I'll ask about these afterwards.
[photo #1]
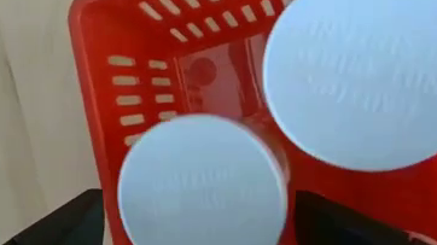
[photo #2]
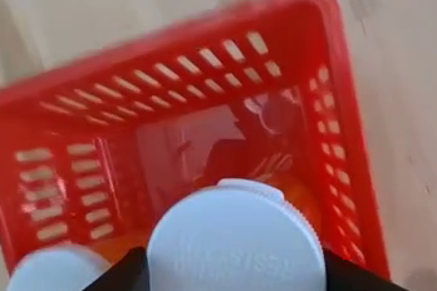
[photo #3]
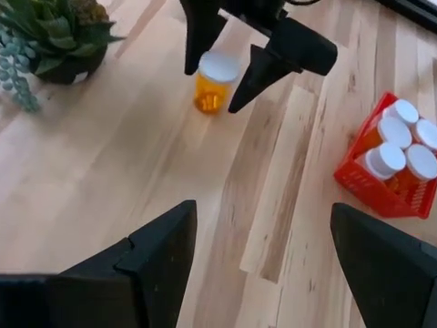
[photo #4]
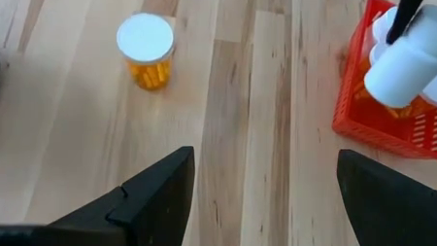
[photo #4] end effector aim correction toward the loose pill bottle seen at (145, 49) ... left 3.5 inches, up 0.6 inches
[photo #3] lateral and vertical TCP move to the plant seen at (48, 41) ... left 7.0 inches, up 2.8 inches
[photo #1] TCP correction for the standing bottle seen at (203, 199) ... left 0.1 inches, up 0.5 inches
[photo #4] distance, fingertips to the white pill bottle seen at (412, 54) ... 6.3 inches
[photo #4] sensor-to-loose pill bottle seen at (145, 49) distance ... 9.9 inches
